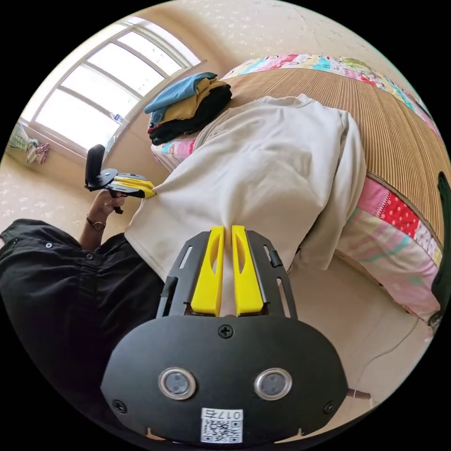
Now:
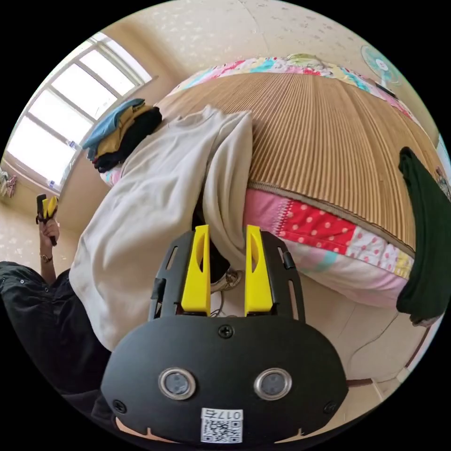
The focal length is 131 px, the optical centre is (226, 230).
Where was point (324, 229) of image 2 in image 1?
[405, 217]
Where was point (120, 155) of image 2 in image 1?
[191, 124]
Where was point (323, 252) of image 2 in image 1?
[403, 235]
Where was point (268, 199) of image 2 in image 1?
[377, 187]
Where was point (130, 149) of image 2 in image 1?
[204, 120]
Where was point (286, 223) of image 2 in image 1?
[386, 209]
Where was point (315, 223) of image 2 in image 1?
[401, 212]
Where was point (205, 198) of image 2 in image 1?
[342, 174]
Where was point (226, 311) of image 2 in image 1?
hidden
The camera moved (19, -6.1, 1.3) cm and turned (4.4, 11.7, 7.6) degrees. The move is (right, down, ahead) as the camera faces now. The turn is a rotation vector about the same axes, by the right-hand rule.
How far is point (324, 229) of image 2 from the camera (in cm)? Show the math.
In image 1: (405, 217)
Lens distortion: too large to triangulate
Depth by eye ~ 16.5 cm
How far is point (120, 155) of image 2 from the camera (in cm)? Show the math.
In image 1: (191, 124)
Lens distortion: too large to triangulate
Depth by eye ~ 43.5 cm
